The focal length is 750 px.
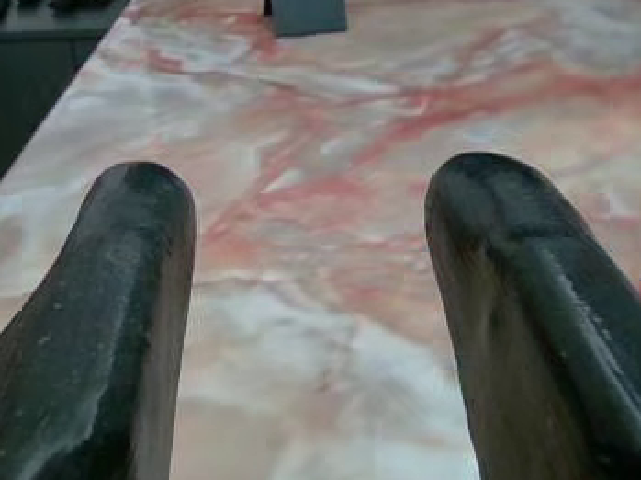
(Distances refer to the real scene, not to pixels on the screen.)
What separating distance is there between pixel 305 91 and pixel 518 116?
6.02 inches

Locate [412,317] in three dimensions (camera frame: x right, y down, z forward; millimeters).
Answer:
(39, 33, 332)

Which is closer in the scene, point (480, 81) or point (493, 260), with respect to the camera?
point (493, 260)

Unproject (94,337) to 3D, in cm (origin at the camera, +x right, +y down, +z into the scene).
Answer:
(-1.9, 0.8, 6.3)

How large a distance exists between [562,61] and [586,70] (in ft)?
0.083

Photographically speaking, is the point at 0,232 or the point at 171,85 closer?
the point at 0,232

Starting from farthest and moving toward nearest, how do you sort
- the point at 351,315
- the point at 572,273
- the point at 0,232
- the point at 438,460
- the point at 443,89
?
1. the point at 443,89
2. the point at 0,232
3. the point at 351,315
4. the point at 438,460
5. the point at 572,273

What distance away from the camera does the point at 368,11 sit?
2.325ft

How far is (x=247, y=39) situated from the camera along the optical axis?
25.64 inches

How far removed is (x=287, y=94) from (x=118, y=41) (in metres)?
0.216

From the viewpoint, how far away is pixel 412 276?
356 millimetres

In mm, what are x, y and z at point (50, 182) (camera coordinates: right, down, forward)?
(-164, -34, 439)

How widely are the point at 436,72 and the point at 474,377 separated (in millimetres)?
499

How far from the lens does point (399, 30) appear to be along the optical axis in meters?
0.655

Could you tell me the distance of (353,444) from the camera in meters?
0.276

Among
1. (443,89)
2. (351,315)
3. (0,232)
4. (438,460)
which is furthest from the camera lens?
(443,89)

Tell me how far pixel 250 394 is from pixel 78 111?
31.8 cm

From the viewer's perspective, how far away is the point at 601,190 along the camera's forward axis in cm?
41.7

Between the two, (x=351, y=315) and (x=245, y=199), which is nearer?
(x=351, y=315)

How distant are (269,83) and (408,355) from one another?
308 millimetres

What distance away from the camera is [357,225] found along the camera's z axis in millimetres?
393

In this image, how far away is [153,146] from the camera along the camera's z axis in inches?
18.82

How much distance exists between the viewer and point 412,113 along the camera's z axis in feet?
1.659
